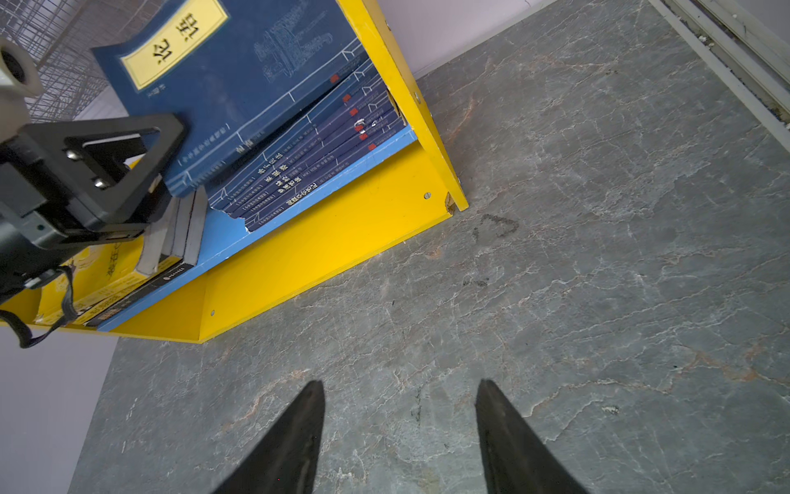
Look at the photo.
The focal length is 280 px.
How much left-right adjustment before the fingers are lined up with the navy book near <231, 64>?
=> left 4.8 inches
Break down the path from the hand to the pale-yellow label into its three gripper-frame parts.
=> left 6.4 inches / up 5.0 inches / forward 7.2 inches
What's the approach-axis offset to the navy book near <231, 64> from the fingertips?
=> 6.7 inches
